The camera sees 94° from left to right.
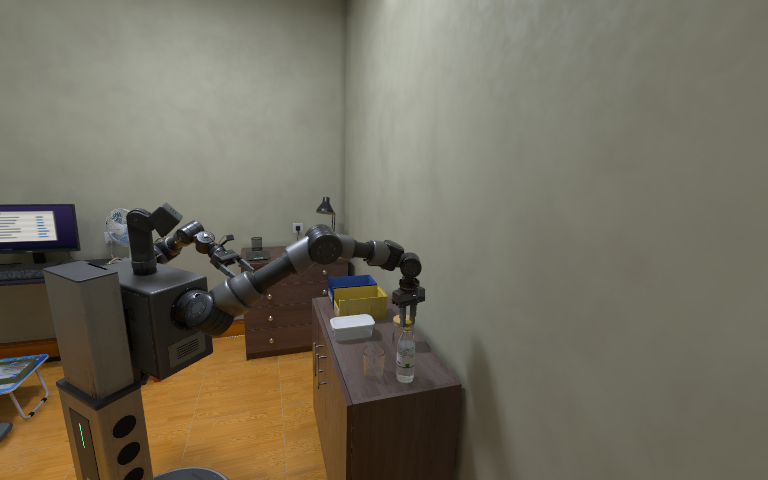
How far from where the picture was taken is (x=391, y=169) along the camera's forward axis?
6.363 ft

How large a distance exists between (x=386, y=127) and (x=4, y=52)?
7.981 feet

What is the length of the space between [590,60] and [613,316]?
0.528 meters

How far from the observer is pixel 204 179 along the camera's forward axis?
8.978 feet

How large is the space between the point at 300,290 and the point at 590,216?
2.263 meters

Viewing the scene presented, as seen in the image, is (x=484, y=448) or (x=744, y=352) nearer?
(x=744, y=352)

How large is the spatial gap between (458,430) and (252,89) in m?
2.606

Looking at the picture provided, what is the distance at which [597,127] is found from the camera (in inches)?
29.10

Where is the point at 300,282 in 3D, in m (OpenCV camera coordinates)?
(-0.626, 0.319, 2.698)

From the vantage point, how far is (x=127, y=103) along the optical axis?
8.129 ft

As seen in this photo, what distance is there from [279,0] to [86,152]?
1722 millimetres

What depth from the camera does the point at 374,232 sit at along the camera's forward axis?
229.3 centimetres

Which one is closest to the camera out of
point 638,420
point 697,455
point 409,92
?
point 697,455

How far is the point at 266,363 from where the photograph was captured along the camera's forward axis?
106.72 inches

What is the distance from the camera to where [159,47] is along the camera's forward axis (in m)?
2.459

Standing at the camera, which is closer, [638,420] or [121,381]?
[638,420]

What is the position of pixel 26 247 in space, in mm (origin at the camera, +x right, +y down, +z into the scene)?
(-2325, 49, 2341)

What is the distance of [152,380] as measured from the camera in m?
2.470

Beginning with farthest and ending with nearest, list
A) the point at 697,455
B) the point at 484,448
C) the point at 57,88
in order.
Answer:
the point at 57,88, the point at 484,448, the point at 697,455

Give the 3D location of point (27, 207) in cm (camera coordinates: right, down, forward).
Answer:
(-228.6, -20.8, 230.8)

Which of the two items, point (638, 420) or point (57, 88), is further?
point (57, 88)

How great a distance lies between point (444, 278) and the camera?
4.621 ft

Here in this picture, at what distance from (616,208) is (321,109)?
2568 millimetres
